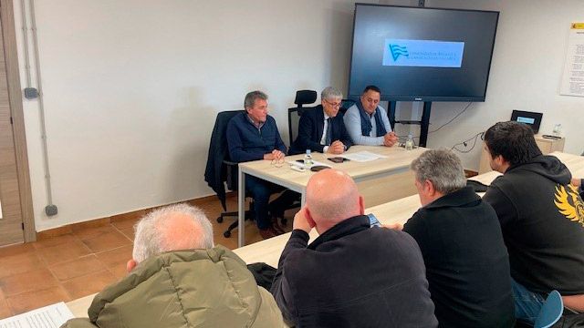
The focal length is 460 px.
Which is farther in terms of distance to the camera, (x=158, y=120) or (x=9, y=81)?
(x=158, y=120)

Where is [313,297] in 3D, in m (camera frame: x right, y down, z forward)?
(0.06, 0.37, 1.27)

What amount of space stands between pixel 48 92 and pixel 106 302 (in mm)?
3064

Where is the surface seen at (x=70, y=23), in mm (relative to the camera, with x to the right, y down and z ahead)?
(-1672, -1065, 3463)

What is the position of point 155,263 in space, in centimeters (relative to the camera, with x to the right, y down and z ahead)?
(-27, 20, 89)

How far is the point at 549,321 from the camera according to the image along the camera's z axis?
4.98 feet

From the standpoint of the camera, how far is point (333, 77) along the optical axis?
5.44 meters

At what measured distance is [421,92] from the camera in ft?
17.7

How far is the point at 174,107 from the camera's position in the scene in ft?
13.8

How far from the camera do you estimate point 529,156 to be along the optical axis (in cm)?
203

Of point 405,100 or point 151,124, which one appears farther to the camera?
point 405,100

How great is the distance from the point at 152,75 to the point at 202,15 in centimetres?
72

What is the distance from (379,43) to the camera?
16.8ft

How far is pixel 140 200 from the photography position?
420 centimetres

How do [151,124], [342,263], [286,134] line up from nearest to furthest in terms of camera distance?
[342,263] → [151,124] → [286,134]

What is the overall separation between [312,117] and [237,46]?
1.08 metres

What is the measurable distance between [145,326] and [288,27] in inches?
171

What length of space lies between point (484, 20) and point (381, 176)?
9.63 ft

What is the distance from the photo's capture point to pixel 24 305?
275 centimetres

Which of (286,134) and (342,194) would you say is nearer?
(342,194)

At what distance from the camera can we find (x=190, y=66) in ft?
13.8

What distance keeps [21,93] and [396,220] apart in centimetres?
280

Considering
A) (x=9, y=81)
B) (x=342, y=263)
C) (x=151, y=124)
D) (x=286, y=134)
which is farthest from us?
(x=286, y=134)
